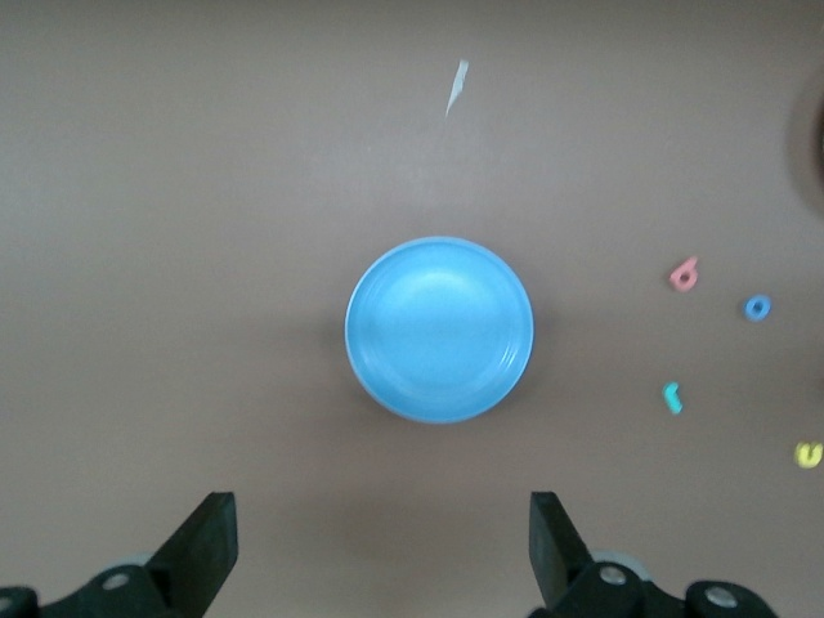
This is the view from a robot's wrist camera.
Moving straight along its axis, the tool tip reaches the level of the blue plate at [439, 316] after 38 cm.
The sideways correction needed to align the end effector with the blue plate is 4 cm to the right.
